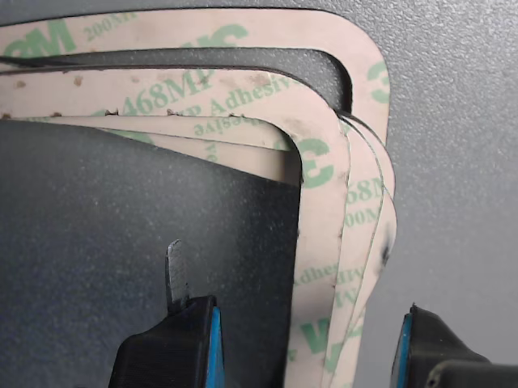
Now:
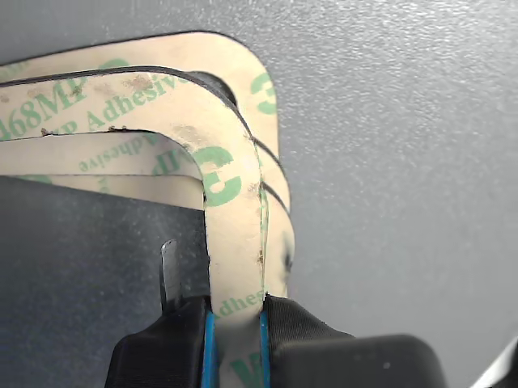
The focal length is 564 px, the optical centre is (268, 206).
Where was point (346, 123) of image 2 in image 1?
[448, 122]
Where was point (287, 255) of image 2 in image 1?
[386, 247]
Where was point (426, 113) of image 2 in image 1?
[516, 123]
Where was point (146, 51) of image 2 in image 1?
[267, 22]
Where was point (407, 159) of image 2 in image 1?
[496, 165]
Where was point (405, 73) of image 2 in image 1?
[503, 82]
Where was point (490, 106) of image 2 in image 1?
out of view
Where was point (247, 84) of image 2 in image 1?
[364, 70]
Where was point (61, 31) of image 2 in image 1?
out of view
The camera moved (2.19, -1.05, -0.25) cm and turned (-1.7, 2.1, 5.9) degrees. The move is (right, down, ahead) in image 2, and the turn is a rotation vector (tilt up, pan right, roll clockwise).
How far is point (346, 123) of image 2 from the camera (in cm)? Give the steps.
Match in image 1: (448, 122)
Lens distortion: too large to triangulate
Depth by eye ≈ 16.2 cm
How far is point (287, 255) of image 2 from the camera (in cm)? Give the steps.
Match in image 1: (386, 247)
Lens distortion: small
Without the rotation = (386, 247) rotated by (1.7, -2.1, -5.9) degrees = (367, 219)
Shift in x = 367 − 287 = 80 px
Pixels from centre = 367 − 268 = 99 px
Depth = (focal length × move right − pixels from centre × move ahead) / shift = (564 × 2.19 − 99 × (-0.25)) / 80 = (1235.16 − (-24.75)) / 80 = 1259.91 / 80 = 15.7 cm
